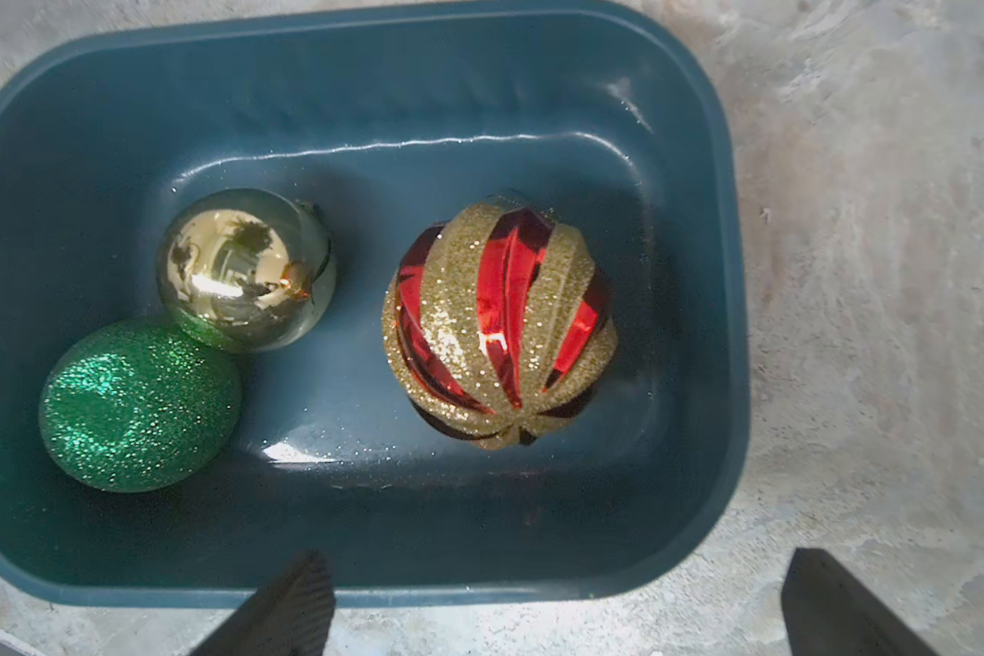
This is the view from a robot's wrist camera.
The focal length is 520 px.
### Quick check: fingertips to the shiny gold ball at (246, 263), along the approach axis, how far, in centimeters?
10.3 centimeters.

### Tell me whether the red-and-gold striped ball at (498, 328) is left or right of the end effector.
Left.

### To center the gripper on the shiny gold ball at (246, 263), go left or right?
Left.

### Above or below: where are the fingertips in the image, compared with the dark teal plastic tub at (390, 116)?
Below.

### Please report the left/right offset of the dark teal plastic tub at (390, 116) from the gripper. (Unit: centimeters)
Left 7.0 centimeters.

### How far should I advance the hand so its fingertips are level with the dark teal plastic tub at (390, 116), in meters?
0.155 meters.

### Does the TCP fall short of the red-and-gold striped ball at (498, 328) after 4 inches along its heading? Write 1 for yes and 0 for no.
0

